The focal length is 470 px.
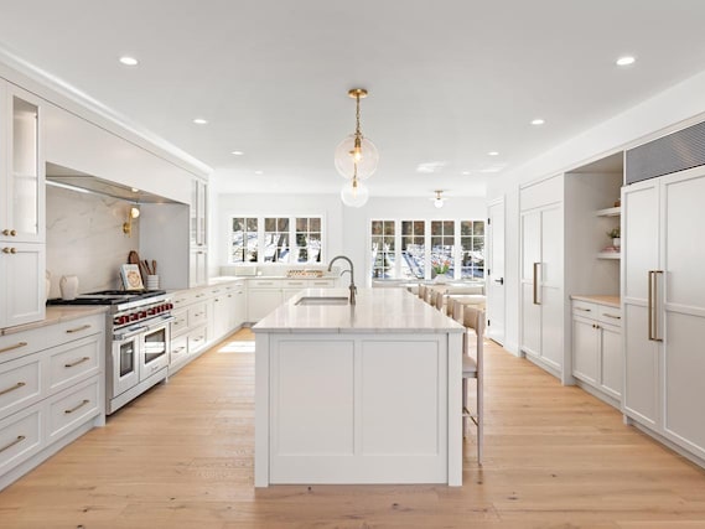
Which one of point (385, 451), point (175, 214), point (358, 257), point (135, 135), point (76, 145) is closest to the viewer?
point (385, 451)

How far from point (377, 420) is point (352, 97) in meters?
2.22

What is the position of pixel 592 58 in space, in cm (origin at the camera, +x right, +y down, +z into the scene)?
(139, -119, 268)

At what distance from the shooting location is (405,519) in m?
2.18

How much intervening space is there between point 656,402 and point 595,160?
201cm

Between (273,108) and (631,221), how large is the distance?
2.82 meters

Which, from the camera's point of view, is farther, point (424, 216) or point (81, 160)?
point (424, 216)

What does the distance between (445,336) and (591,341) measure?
7.58 feet

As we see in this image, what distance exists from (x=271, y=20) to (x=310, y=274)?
19.6ft

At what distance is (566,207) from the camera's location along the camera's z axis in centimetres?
446

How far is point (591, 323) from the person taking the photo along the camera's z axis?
4.09m

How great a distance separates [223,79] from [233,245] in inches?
226

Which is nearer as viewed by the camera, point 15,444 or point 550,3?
point 550,3

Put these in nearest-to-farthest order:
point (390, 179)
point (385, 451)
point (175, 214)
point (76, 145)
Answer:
point (385, 451)
point (76, 145)
point (175, 214)
point (390, 179)

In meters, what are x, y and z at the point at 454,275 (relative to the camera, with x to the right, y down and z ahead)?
(2.00, 0.22, 9.13)

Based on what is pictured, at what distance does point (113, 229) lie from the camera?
15.5ft

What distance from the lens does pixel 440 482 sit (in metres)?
2.48

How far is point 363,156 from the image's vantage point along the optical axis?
3144mm

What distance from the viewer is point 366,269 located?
8937 mm

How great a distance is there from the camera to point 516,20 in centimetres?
225

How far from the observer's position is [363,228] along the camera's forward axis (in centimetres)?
891

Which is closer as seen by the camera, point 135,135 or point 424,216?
point 135,135

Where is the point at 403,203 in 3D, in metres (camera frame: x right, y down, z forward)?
(0.99, -1.18, 9.07)
